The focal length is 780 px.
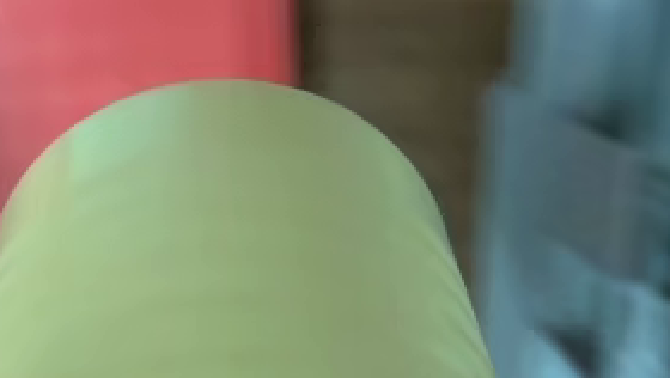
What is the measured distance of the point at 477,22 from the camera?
0.27m

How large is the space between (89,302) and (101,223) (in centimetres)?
1.2

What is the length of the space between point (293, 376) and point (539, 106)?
214mm

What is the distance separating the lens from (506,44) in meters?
0.27

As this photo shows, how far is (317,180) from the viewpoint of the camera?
0.10 metres

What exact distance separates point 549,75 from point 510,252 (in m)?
0.06

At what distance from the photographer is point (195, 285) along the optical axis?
0.09 meters

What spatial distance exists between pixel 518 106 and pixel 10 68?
0.18m

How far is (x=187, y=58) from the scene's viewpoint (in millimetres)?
265

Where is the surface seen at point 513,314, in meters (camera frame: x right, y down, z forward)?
(0.064, 0.046, 0.296)

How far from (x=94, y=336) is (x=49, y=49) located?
203mm

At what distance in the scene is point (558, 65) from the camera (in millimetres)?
270

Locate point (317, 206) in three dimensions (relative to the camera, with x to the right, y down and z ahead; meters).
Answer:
(-0.003, 0.002, 0.098)

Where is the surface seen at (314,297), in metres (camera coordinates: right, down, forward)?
(-0.003, 0.012, 0.087)

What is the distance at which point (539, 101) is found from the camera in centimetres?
27.6

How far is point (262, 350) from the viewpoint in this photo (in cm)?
8.1

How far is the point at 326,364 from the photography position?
0.08 meters
